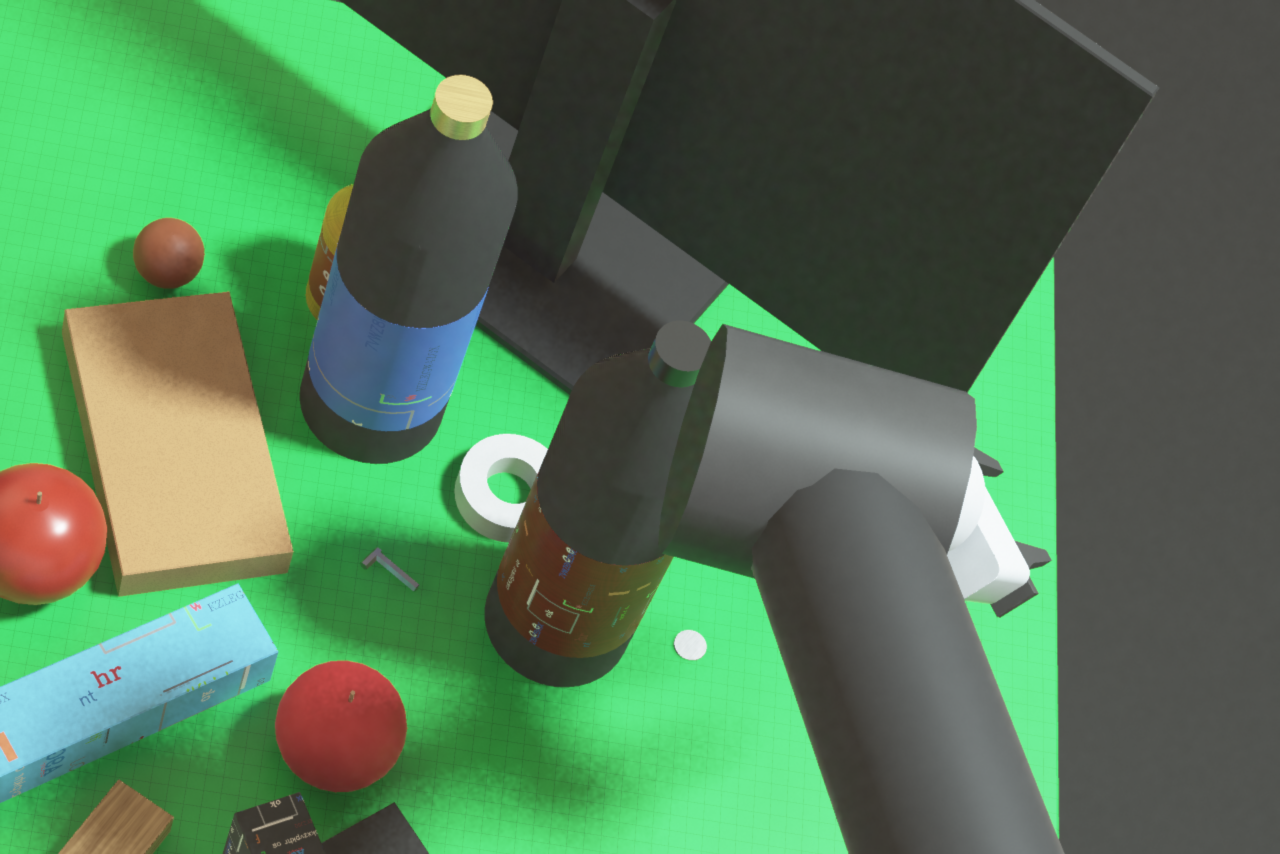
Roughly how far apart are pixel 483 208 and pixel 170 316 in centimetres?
27.3

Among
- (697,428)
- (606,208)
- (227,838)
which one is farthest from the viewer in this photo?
(606,208)

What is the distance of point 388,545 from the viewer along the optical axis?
1785mm

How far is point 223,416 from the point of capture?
1.771m

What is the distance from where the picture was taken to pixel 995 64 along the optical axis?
1.574 m

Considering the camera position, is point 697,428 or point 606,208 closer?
point 697,428

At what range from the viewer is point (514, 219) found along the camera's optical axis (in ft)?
6.145

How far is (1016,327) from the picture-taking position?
197.3cm

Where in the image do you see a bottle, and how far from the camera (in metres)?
(595,517), 1.599 metres

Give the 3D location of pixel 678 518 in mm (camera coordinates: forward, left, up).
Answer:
(1345, -17, -41)

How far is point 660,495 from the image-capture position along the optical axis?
5.152 feet

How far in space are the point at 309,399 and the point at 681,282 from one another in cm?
26.4

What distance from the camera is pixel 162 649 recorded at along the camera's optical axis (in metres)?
1.675

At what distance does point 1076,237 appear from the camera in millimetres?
3067

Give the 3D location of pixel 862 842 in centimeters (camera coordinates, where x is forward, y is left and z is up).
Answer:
(123.7, -9.1, -17.0)

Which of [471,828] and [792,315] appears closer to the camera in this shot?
[471,828]

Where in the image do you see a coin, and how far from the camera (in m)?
[690, 645], 1.796 m

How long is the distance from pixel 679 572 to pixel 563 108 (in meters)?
0.287

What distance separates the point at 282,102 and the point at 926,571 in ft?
2.519
